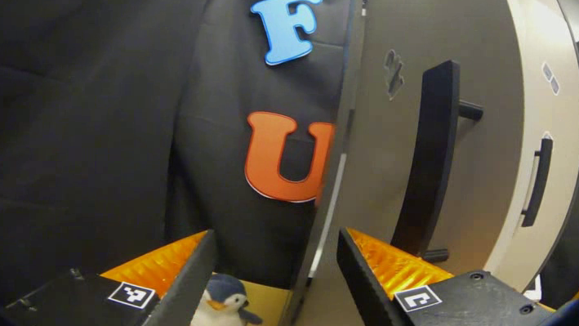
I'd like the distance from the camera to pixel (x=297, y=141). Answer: 35.7 in
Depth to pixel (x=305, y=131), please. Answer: 35.8 in
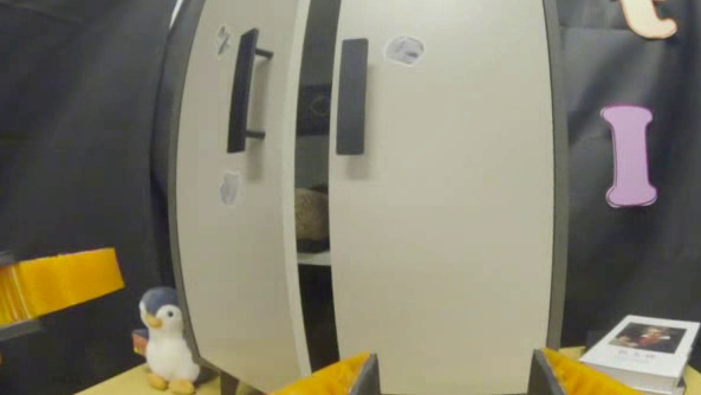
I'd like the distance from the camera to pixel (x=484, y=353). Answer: 15.2 in
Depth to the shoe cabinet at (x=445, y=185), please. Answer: 15.3 in
